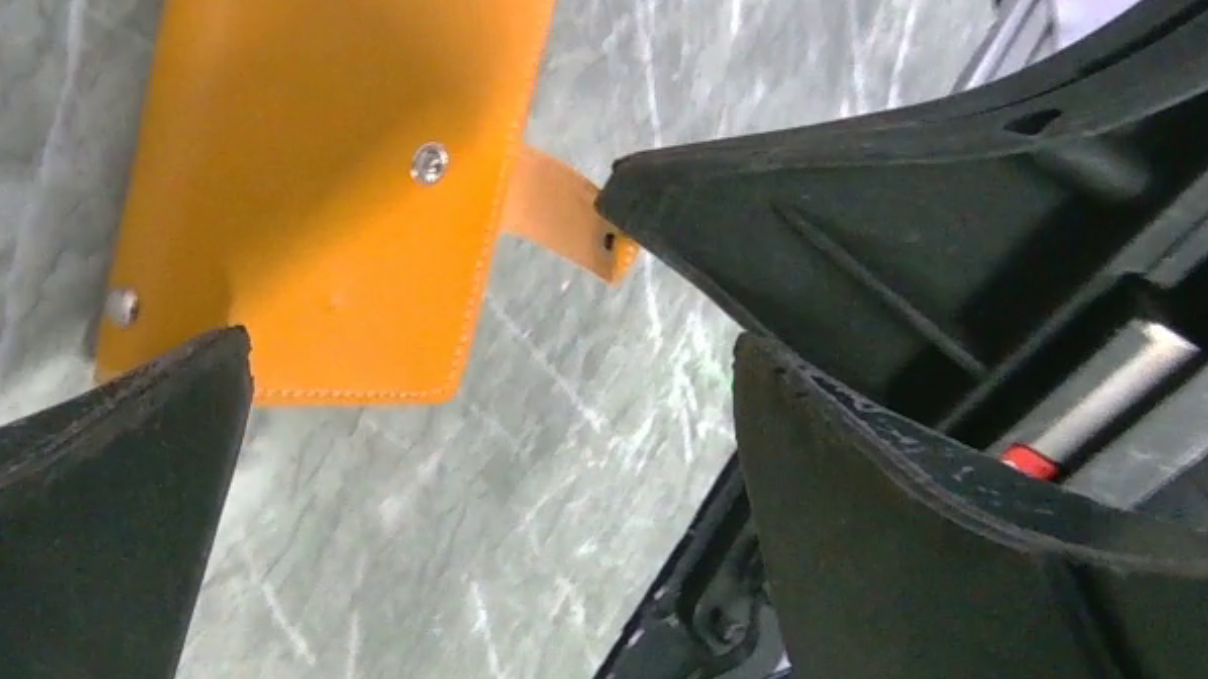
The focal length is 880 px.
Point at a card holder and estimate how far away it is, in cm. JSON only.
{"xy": [336, 150], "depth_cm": 17.0}
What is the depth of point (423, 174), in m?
0.18
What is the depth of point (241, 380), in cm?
14.6
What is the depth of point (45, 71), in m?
0.14
